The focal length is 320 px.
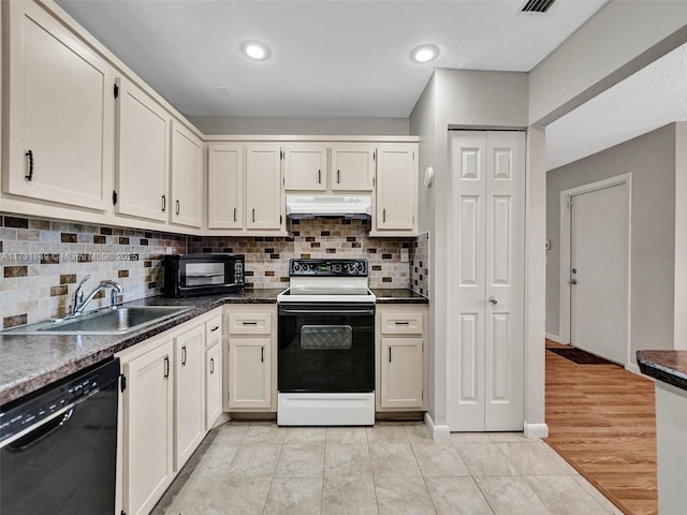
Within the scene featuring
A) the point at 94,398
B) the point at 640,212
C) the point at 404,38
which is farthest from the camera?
the point at 640,212

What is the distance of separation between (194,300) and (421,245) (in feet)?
5.70

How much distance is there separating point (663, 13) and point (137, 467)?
9.24 feet

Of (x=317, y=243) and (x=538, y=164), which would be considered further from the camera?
(x=317, y=243)

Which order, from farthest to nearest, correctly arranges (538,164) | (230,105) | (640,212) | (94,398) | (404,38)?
(640,212)
(230,105)
(538,164)
(404,38)
(94,398)

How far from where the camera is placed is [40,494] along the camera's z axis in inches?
36.3

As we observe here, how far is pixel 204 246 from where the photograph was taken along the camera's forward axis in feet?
9.94

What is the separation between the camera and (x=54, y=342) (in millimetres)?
1190

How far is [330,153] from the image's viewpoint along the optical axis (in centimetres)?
267

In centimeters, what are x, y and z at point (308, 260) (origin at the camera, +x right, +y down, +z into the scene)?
(-31, 2, 291)

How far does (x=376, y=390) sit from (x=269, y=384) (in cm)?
78

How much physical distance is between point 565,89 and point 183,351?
8.57 ft

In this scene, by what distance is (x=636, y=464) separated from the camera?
1.93 metres

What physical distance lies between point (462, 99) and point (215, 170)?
1946 millimetres

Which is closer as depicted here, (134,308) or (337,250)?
(134,308)

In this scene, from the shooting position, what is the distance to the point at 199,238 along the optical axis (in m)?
3.02

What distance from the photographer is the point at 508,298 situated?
226cm

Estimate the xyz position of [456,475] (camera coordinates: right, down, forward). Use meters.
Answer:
(0.64, 1.24, 1.84)

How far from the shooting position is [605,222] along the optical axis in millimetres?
3775

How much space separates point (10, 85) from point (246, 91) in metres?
1.63

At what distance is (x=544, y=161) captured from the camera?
2236 millimetres

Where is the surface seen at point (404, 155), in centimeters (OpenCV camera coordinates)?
(50, -84, 265)

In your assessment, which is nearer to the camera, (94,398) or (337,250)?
(94,398)
